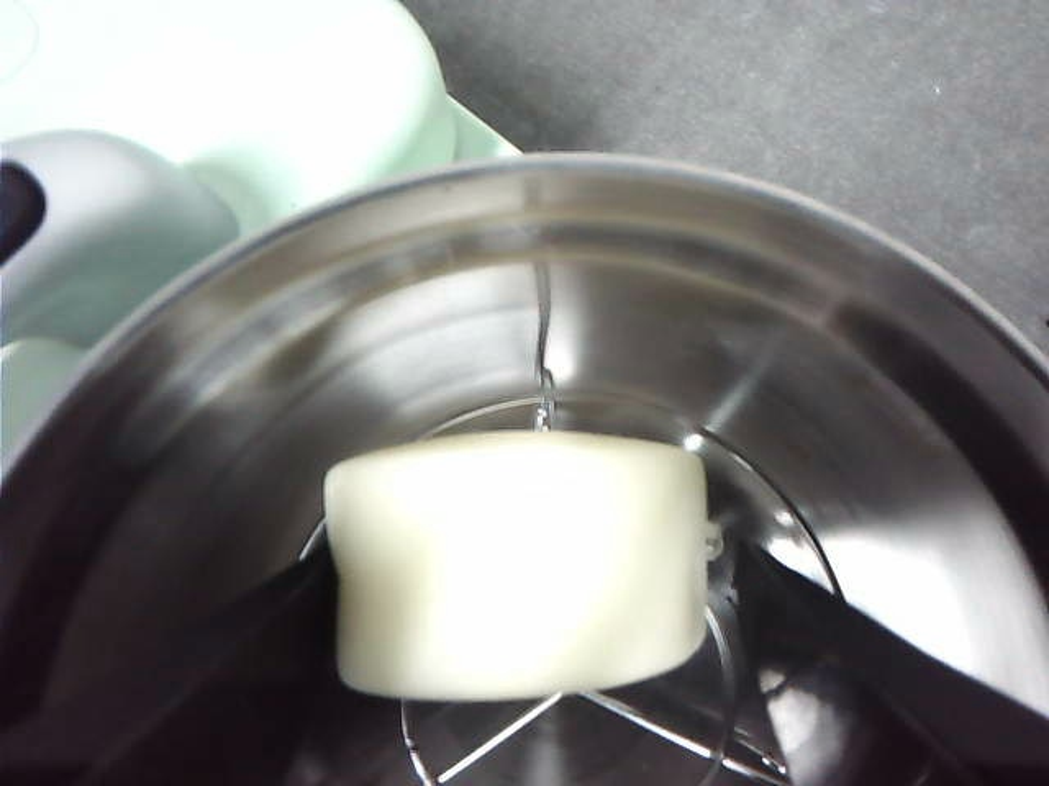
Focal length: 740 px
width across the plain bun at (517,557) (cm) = 3
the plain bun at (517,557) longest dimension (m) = 0.06
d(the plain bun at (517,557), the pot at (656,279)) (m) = 0.04
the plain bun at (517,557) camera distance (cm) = 9
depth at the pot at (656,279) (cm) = 10
